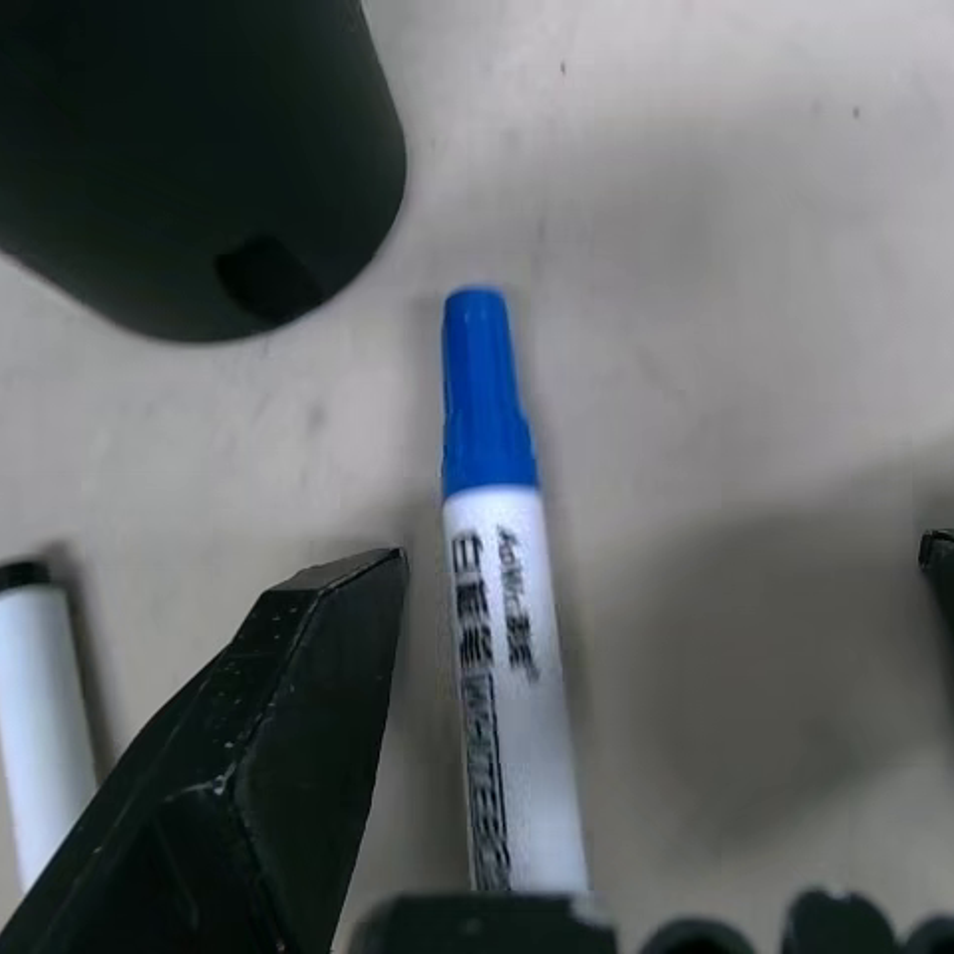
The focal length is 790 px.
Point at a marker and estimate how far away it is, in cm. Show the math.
Pixel: (521, 776)
Edges: (451, 598), (552, 587)
Apparent size = √((552 − 451)² + (598 − 587)²) = 102 px
Actual size ≈ 1.2 cm
Depth = focal length × actual size / apparent size = 790 × 1.2 / 102 = 9.3 cm
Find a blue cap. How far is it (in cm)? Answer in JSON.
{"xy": [485, 426], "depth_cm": 10.1}
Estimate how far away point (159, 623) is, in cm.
10.6
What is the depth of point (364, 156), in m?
0.106
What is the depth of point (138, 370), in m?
0.116
